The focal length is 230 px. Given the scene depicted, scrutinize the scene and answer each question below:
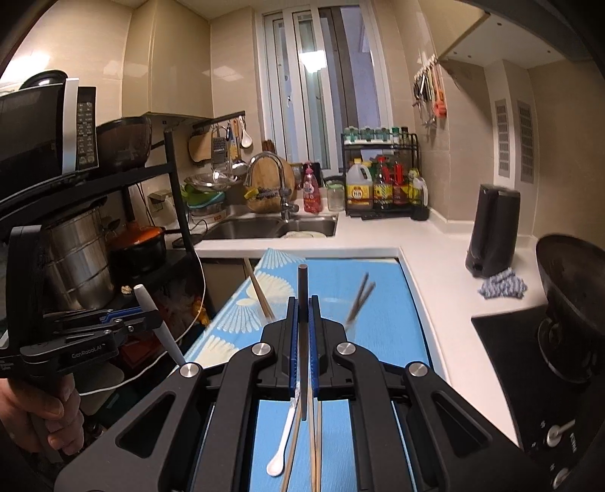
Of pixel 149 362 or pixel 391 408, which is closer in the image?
pixel 391 408

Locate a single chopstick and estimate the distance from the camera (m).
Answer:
(302, 288), 0.120 m

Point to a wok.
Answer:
[567,280]

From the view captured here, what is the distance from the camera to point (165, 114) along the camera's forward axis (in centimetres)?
84.8

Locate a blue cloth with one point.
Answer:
(503, 286)

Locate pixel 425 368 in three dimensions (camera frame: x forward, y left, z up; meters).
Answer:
(0.064, -0.042, -0.041)

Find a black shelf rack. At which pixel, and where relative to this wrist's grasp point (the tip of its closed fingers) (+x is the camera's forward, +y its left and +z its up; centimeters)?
[126,182], offset (41.3, 54.0, 23.6)

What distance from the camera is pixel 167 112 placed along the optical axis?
0.845 metres

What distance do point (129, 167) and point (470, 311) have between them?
1057 millimetres

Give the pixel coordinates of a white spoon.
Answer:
[278, 460]

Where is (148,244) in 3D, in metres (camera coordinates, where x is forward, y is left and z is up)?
(0.704, 0.554, 0.011)

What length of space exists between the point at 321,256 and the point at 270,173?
62.7 centimetres

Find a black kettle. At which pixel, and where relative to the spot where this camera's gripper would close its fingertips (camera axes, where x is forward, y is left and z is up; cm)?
(491,231), offset (30.5, -47.0, 7.7)

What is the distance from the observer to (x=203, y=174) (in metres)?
1.286

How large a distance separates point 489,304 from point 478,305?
0.033m

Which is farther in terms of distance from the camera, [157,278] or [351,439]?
[157,278]

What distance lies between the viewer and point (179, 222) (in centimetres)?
83.4

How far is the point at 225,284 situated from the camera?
96.9 cm

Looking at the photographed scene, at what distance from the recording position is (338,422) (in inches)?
11.28

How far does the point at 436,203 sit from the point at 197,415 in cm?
106.3

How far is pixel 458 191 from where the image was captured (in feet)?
2.370

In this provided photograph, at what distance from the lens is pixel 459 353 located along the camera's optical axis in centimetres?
30.6

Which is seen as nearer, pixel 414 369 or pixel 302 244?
pixel 414 369
